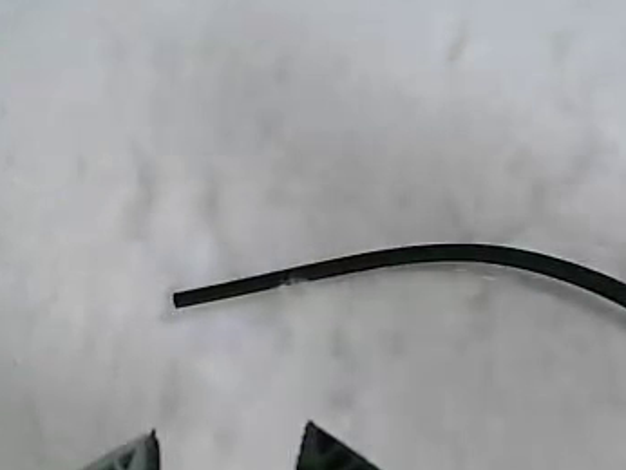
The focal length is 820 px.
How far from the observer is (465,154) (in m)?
0.192

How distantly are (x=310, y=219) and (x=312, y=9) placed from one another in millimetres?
53

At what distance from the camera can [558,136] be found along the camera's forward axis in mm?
192

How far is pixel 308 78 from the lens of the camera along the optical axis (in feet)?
0.651

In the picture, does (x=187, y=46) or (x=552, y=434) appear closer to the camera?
(x=552, y=434)

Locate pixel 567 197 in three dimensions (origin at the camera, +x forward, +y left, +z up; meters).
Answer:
(0.188, -0.054, 0.008)

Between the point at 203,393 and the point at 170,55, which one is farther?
the point at 170,55

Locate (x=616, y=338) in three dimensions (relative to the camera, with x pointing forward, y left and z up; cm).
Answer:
(17.9, -6.1, -2.2)

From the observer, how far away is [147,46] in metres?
0.203

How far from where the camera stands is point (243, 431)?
0.173 m

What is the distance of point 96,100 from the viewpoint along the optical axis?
0.199m

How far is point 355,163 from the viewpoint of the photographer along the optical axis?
0.629 ft

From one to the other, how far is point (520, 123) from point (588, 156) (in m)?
0.016

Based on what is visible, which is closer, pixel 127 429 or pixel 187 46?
pixel 127 429

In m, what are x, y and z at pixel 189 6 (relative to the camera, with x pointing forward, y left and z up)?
(0.205, 0.031, 0.056)

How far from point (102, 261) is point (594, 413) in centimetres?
10.9

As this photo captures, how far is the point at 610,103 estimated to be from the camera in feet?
0.637

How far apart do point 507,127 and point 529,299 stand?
3.9cm

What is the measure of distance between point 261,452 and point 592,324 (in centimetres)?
7.3

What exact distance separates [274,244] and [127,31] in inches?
2.64

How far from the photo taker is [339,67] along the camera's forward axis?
19.9cm
